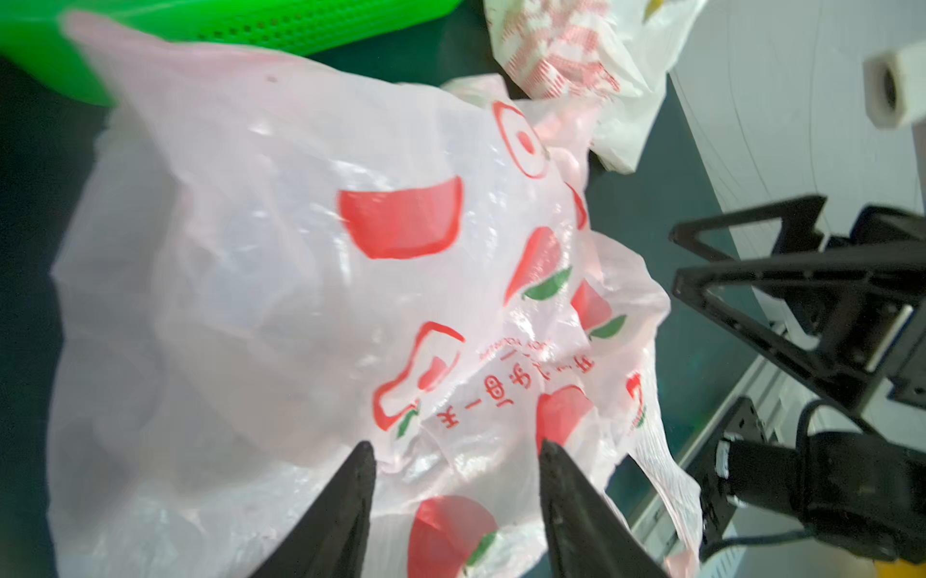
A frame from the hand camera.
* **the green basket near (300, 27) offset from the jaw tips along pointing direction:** 6 inches
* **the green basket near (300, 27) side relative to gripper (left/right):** left
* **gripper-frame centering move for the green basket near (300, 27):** left by 4 inches, up by 5 inches
